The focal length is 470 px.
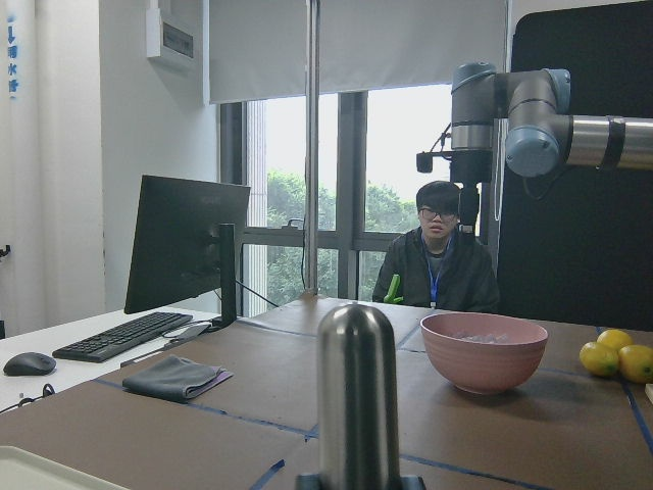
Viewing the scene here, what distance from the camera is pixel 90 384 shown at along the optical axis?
75.9 centimetres

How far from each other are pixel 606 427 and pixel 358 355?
0.65m

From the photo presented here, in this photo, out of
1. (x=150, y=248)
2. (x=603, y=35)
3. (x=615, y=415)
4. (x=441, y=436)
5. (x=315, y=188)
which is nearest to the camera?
(x=441, y=436)

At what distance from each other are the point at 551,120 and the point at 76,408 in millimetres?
815

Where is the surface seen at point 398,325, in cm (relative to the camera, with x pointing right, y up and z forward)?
(17.3, -18.7, 114.8)

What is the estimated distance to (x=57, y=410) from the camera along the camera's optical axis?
0.66m

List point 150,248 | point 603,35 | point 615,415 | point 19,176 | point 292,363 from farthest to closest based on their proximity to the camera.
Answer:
point 19,176
point 603,35
point 150,248
point 292,363
point 615,415

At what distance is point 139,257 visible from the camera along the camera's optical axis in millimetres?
1066

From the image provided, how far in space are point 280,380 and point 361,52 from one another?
2.12 metres

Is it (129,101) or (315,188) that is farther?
(129,101)

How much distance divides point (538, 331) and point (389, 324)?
72.5cm

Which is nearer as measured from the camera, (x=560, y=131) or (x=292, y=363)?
(x=560, y=131)

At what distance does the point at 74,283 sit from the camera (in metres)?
2.25

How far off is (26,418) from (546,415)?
711 mm

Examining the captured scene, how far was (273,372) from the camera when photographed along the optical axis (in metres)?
0.82

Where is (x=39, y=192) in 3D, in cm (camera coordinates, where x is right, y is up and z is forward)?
(-137.5, 26.5, 226.3)

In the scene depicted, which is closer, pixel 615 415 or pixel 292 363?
pixel 615 415

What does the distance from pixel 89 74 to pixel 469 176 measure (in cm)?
195.2

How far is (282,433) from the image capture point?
60.3cm

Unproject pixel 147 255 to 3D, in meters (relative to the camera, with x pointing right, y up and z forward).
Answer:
(-0.412, -0.018, 1.089)

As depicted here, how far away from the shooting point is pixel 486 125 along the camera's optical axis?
84.3 centimetres

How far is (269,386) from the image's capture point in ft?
2.48

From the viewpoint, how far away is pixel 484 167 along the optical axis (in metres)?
0.85
